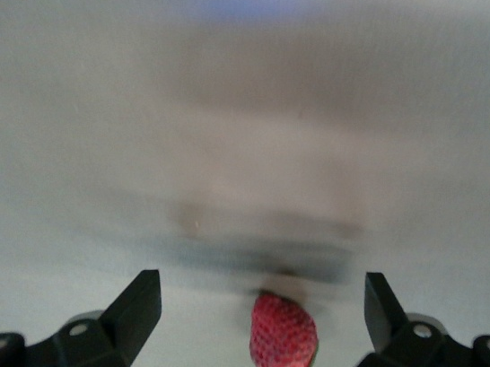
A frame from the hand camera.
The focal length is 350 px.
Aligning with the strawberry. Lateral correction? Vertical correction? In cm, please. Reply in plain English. 0.8 centimetres right and 1.5 centimetres down, roughly.
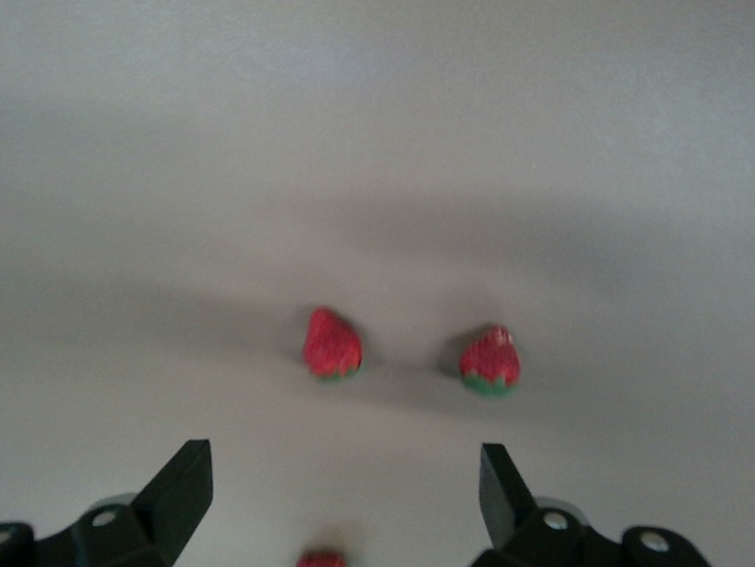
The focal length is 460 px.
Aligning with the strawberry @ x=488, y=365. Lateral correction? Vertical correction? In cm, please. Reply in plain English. 6.7 centimetres right and 1.0 centimetres up, roughly.
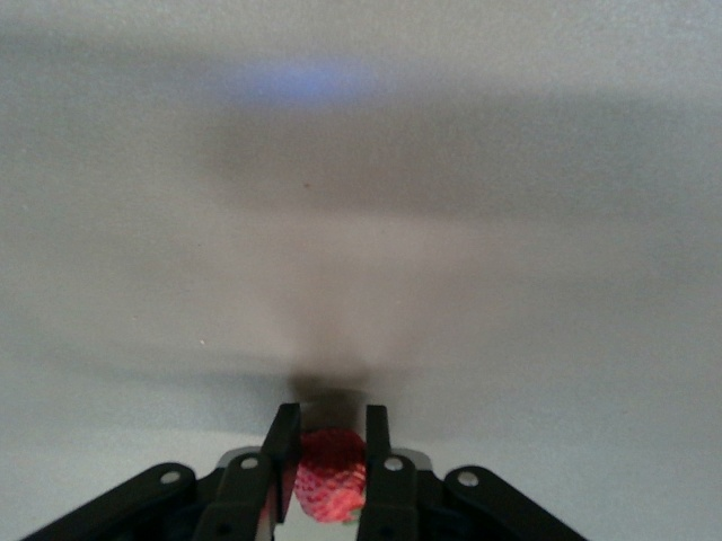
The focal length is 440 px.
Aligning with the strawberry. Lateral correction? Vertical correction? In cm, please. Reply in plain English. 0.0 centimetres left and 0.5 centimetres down, roughly.
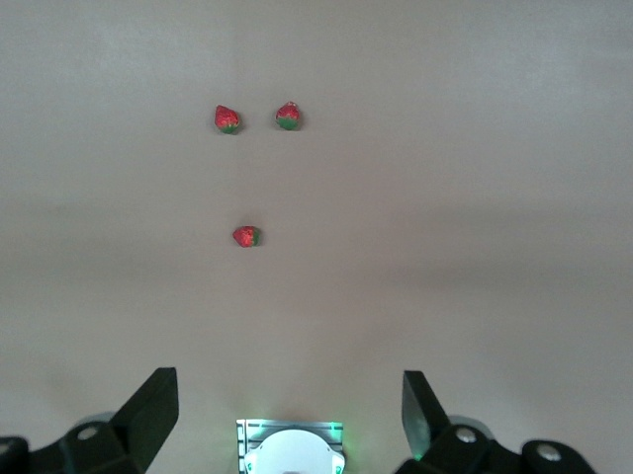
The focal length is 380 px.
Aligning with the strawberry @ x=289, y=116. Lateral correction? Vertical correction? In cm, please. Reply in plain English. 2.5 centimetres left and 18.2 centimetres up, roughly.
